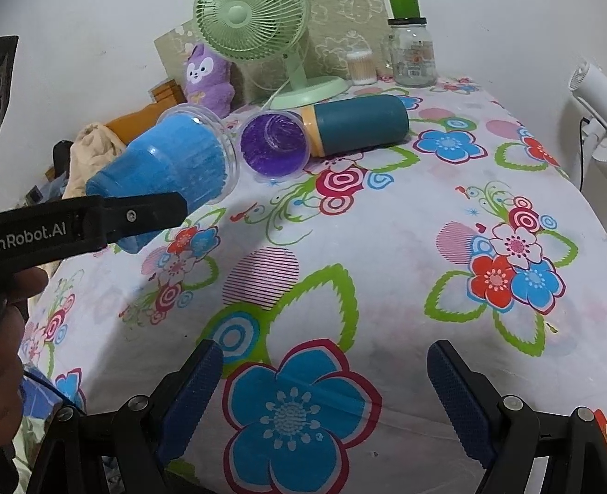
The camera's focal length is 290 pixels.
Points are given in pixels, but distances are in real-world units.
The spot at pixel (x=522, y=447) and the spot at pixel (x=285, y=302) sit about 0.156m from each other.
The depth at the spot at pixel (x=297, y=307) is 0.177m.
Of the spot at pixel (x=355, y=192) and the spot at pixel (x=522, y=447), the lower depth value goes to the spot at pixel (x=522, y=447).
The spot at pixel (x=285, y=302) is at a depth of 0.182m.
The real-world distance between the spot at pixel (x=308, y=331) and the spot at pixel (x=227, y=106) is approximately 0.626m.
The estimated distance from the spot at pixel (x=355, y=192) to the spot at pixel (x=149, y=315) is 0.207m.
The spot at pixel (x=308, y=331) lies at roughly 0.162m from the camera.
